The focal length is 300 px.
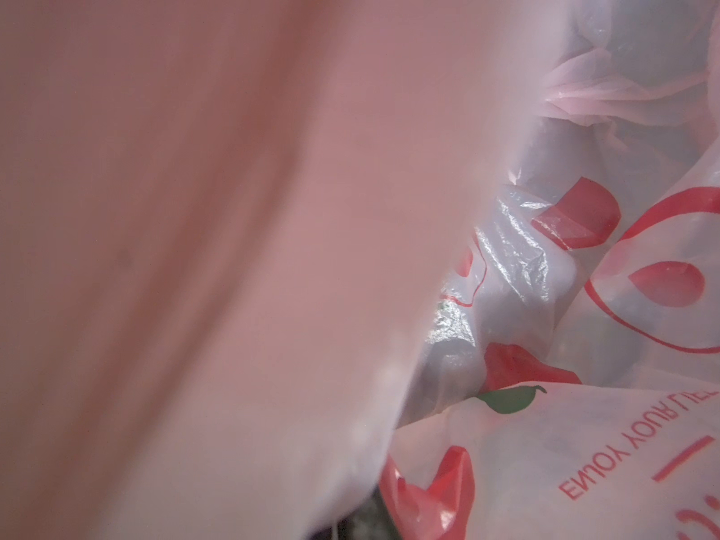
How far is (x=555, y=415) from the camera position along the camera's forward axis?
0.433 ft

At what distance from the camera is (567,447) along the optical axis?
0.120 meters

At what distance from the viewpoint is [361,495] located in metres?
0.070

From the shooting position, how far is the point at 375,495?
70mm

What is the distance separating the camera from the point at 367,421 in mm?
127

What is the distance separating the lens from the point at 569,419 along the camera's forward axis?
0.129 metres

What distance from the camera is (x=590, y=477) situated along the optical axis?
0.113 metres

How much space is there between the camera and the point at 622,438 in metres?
0.120

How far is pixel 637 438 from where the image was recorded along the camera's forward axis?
4.68 inches
